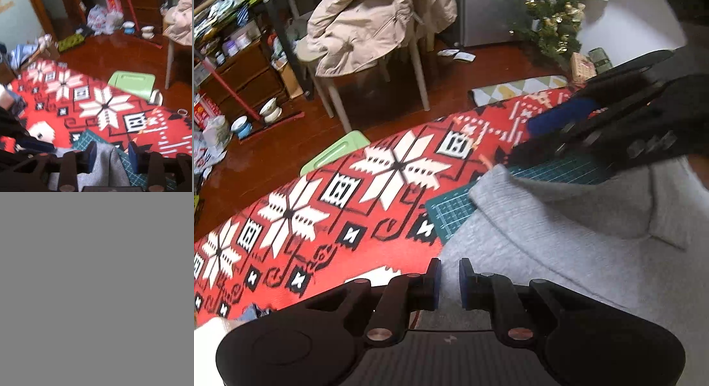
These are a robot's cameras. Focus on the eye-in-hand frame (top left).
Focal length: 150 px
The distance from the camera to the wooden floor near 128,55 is 126.2 cm.
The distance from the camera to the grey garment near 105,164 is 16.8 cm.
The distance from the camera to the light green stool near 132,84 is 52.6 cm.
